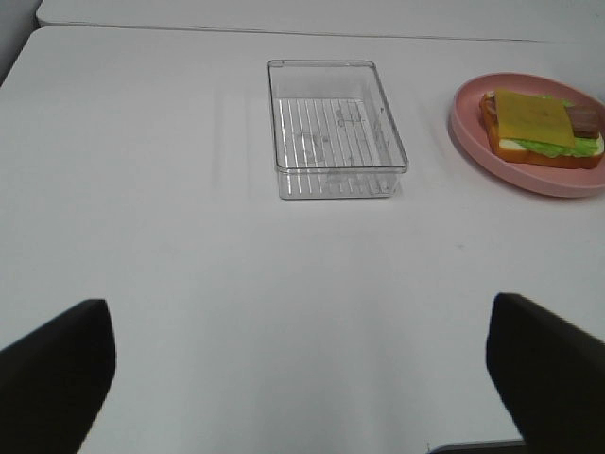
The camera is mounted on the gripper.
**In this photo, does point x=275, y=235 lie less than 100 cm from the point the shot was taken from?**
Yes.

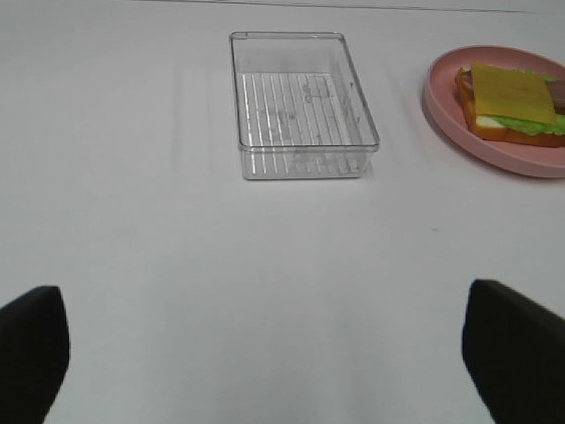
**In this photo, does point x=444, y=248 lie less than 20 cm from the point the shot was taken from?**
No.

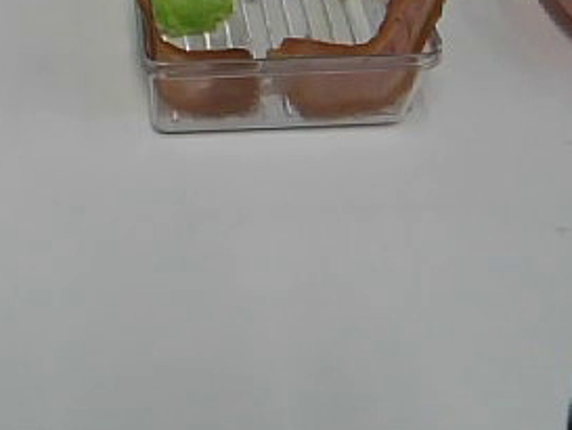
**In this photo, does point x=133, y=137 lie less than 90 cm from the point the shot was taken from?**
Yes.

